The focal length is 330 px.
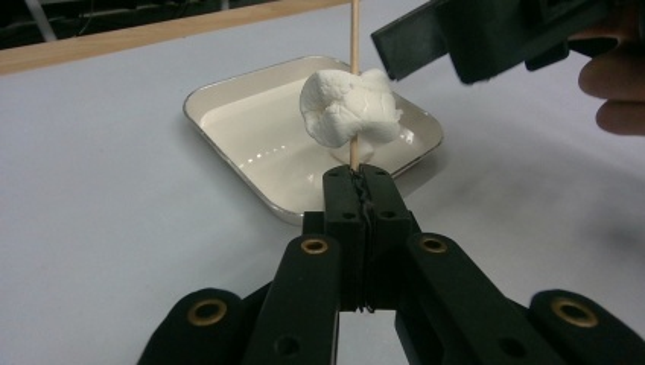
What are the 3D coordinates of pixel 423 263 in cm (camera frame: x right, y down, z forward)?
(2.0, 1.6, 6.6)

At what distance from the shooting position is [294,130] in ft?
0.832

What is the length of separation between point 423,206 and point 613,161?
0.185 meters

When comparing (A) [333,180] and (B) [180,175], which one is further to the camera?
(B) [180,175]

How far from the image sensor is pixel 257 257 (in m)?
0.177

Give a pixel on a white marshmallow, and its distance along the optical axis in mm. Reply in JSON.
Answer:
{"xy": [350, 107], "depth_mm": 142}

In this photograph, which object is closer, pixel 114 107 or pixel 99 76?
pixel 114 107

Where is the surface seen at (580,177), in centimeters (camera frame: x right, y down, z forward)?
(19.8, -0.4, 25.2)

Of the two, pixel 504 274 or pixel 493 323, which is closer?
pixel 493 323

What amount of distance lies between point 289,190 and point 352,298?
0.135m

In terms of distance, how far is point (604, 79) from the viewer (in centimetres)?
14.9

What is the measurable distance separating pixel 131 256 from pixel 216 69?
0.199 metres

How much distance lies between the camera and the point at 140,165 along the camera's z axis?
21.5 cm

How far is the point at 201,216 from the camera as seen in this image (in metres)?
0.192

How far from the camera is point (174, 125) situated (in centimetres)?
24.5

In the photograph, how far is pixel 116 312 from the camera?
0.151 m

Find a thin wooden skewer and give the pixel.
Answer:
(355, 31)

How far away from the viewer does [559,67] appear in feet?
1.270

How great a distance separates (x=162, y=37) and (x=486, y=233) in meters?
0.394
